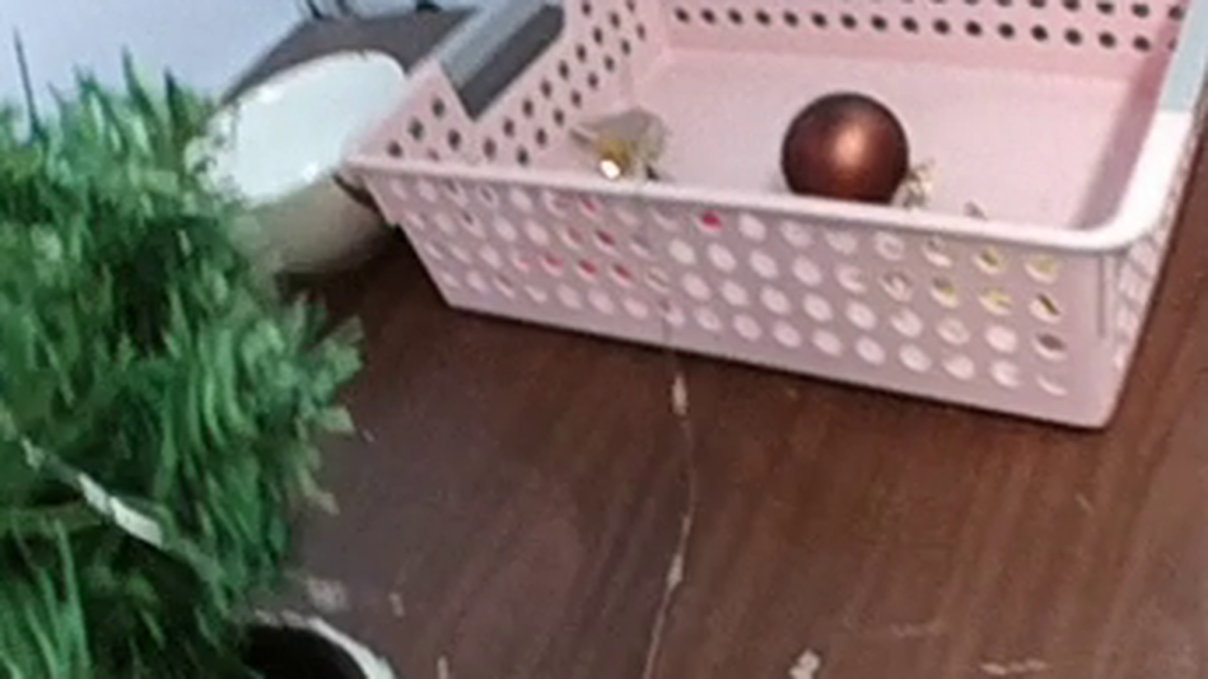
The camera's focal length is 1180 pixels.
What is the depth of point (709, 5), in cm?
55.0
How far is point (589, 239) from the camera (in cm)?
38.7
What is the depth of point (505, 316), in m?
0.454
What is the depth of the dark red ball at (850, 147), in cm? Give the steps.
Actual size ≈ 4.6 cm
Edges: (782, 147), (908, 147)
Apparent size = 908 − 782 = 126 px
Depth = focal length × actual size / apparent size = 1180 × 4.6 / 126 = 43.1 cm
